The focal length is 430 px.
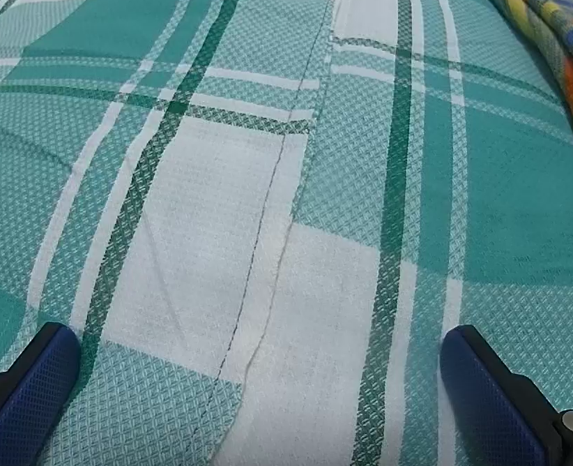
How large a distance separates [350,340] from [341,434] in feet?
0.084

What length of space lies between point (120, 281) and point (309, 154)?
72mm

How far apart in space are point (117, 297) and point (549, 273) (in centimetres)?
13.3

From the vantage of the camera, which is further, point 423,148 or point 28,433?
point 423,148

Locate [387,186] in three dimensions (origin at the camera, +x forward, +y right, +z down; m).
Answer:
(0.136, 0.033, -0.015)

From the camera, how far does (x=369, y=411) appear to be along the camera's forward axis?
101 millimetres

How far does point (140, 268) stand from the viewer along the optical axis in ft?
0.385

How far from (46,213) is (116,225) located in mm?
26

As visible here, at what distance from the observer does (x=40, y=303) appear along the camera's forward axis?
4.33 inches

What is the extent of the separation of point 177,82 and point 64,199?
0.210ft

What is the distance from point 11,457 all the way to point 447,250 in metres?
0.128

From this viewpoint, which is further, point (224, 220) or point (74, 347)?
point (224, 220)

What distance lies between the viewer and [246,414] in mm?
99

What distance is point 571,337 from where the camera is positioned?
10.9 centimetres

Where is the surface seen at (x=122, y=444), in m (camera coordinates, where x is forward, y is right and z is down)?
(0.092, -0.039, 0.053)

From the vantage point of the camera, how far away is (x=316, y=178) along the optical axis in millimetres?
135

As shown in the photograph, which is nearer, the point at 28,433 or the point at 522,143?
the point at 28,433

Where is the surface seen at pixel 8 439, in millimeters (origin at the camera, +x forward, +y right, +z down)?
(67, -56, 44)

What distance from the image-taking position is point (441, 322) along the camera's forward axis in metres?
0.114

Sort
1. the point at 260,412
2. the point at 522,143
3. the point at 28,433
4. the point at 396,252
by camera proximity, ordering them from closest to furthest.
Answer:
the point at 28,433
the point at 260,412
the point at 396,252
the point at 522,143

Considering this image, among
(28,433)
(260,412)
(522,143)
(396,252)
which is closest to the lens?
(28,433)

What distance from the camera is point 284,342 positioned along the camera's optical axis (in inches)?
4.32

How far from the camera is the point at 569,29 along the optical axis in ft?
0.486
